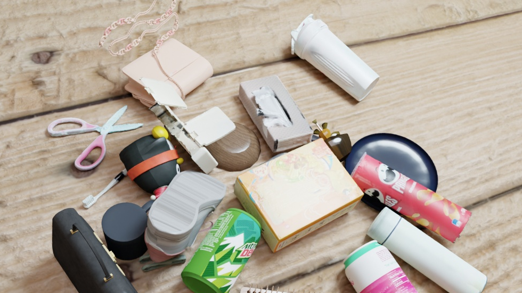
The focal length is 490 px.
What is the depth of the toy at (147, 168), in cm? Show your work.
Edge pixels: (129, 144), (165, 189)
Physical size parallel to the image plane ≈ 10.4 cm
Apparent size = √((165 - 129)² + (189 - 144)²) = 58 px
Distance = focal length × physical size / apparent size = 490 × 10.4 / 58 = 87.9 cm
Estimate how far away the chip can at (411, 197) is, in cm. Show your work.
Edge pixels: (354, 167), (463, 228)
Physical size parallel to the image plane ≈ 24.1 cm
Apparent size = √((463 - 354)² + (228 - 167)²) = 125 px
Distance = focal length × physical size / apparent size = 490 × 24.1 / 125 = 94.5 cm
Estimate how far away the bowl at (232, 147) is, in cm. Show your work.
Edge pixels: (216, 166), (256, 135)
Physical size parallel to the image plane ≈ 10.1 cm
Apparent size = √((256 - 216)² + (166 - 135)²) = 51 px
Distance = focal length × physical size / apparent size = 490 × 10.1 / 51 = 97.0 cm
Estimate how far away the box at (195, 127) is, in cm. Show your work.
Edge pixels: (140, 78), (218, 163)
Physical size parallel to the image plane ≈ 20.6 cm
Apparent size = √((218 - 140)² + (163 - 78)²) = 115 px
Distance = focal length × physical size / apparent size = 490 × 20.6 / 115 = 87.8 cm
